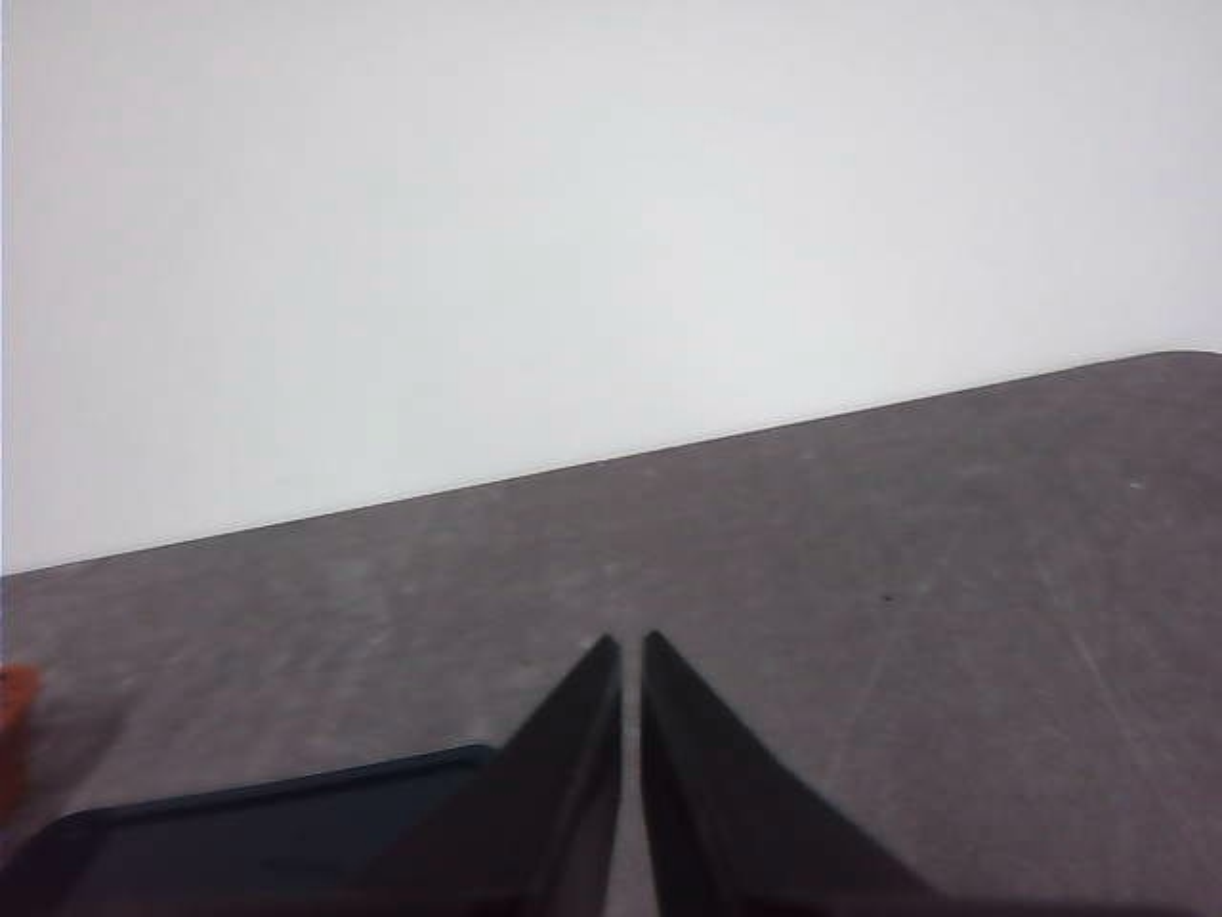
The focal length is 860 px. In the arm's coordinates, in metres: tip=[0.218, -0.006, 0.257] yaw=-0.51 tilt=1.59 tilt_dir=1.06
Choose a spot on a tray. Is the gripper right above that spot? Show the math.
Tray: at (247, 830)
Going straight down, the gripper lands: below the picture
Error right in the picture ~ -0.249 m
Error up in the picture ~ 0.242 m
Picture right, in the arm's axes = (cos(yaw), sin(yaw)) = (cos(-0.51), sin(-0.51)) = (0.873, -0.488)
Picture up, in the arm's axes = (-sin(yaw), cos(yaw)) = (0.488, 0.873)
Move = error right * picture right + error up * picture up = -0.249 * (0.873, -0.488) + 0.242 * (0.488, 0.873) = (-0.099, 0.333) m
Target = tip + move = (0.218, -0.006) + (-0.099, 0.333) = (0.119, 0.327) m
Length of the move = sqrt((-0.099)**2 + 0.333**2) = 0.347 m
Lined up (within 0.02 m)? 0.347 >= 0.02, so no
